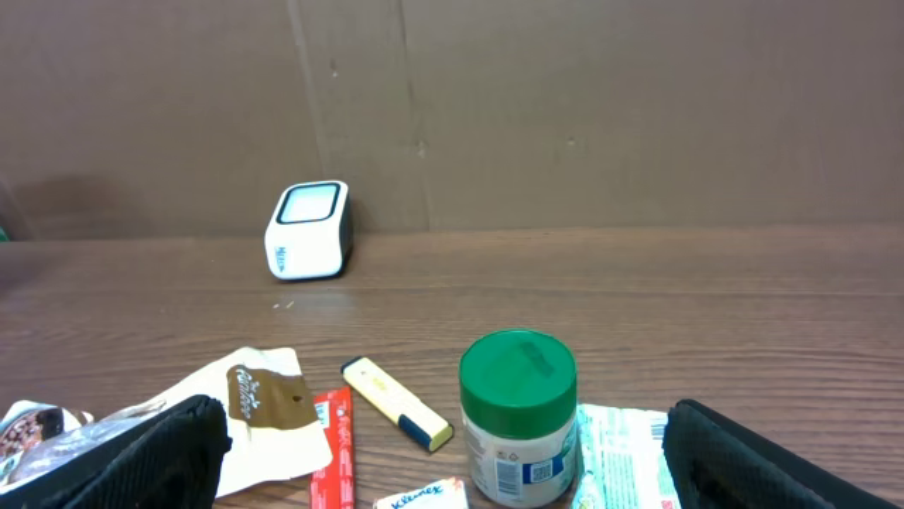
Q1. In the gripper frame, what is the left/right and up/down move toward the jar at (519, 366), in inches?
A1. right: 1.5; down: 3.6

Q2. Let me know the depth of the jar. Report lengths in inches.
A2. 9.9

